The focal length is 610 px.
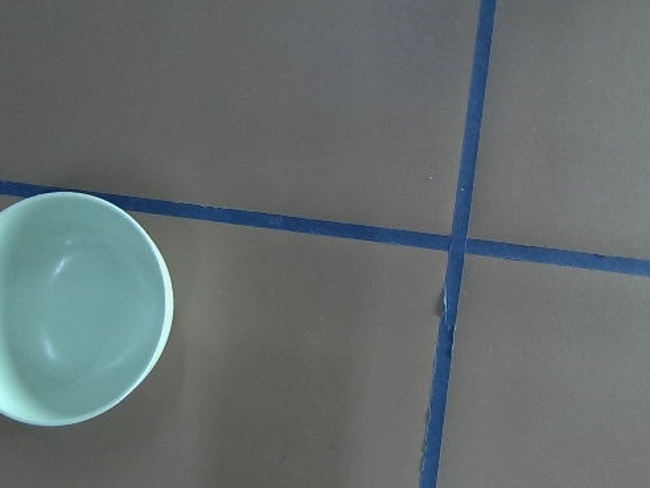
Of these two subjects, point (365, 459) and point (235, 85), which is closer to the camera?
point (365, 459)

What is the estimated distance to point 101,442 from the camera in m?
0.405

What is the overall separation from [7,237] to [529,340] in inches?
13.07

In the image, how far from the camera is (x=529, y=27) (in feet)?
1.326

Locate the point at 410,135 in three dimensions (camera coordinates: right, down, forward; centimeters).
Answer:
(5.6, -7.2, 40.4)

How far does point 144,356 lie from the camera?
0.383 m

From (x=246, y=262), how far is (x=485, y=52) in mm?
211

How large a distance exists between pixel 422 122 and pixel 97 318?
25.1 centimetres

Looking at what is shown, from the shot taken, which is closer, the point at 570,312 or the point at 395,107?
the point at 570,312

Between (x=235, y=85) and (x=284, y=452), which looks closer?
(x=284, y=452)

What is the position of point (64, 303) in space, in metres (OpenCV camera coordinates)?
(-0.174, 0.040, 0.409)

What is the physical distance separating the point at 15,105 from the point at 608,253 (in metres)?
0.415

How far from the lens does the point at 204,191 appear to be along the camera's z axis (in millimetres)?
416

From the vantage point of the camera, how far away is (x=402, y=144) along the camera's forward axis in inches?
15.90

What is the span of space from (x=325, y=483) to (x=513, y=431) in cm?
12.2

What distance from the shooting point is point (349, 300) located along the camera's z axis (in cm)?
39.6

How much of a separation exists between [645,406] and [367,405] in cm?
17.0

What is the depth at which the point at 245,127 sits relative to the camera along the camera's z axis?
0.417 m

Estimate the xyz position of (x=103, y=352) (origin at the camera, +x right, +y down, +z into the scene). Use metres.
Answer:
(-0.145, 0.071, 0.402)

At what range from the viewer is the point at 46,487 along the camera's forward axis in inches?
15.92

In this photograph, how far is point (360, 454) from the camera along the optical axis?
0.385 metres
